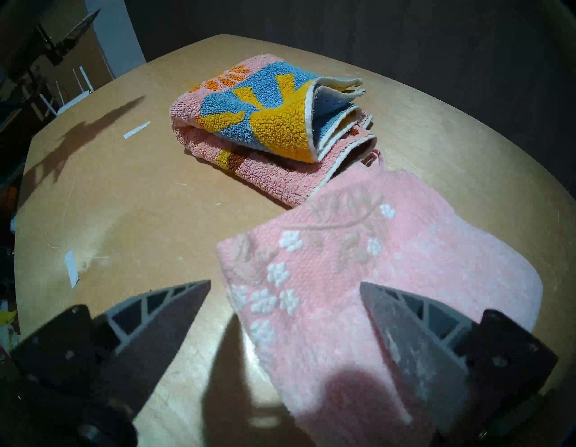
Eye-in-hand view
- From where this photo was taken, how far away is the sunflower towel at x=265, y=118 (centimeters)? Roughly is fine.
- It's 16 cm away.
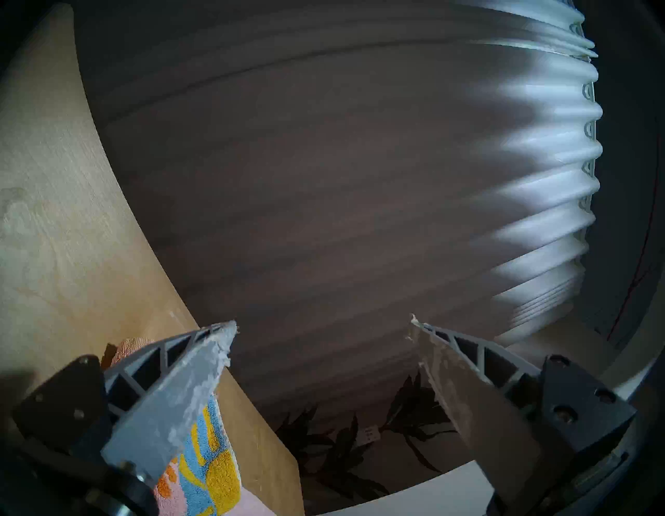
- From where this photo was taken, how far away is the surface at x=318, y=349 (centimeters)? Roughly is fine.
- It's 123 cm away.
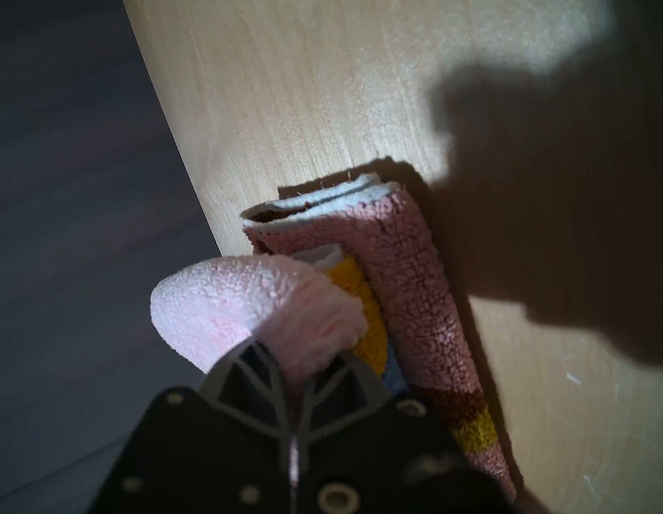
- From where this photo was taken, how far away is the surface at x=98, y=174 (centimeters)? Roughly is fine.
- It's 69 cm away.
